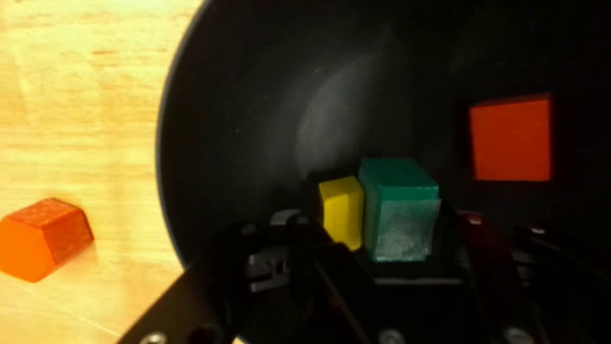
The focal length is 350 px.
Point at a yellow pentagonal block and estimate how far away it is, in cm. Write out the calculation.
Position in the image: (340, 190)
Edge pixels: (322, 216), (362, 212)
Apparent span = sqrt((362 - 322)^2 + (216 - 212)^2) = 40 px
True span: about 1.9 cm
Depth = focal length * true span / apparent span = 350 * 1.9 / 40 = 16.6 cm
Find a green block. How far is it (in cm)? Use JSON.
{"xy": [399, 188], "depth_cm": 13.9}
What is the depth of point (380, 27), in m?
0.155
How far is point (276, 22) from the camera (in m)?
0.143
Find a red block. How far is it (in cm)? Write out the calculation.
Position in the image: (510, 120)
Edge pixels: (510, 97), (510, 180)
Apparent span = 180 - 97 = 83 px
True span: about 3.3 cm
Depth = focal length * true span / apparent span = 350 * 3.3 / 83 = 13.9 cm
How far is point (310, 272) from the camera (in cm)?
9.8
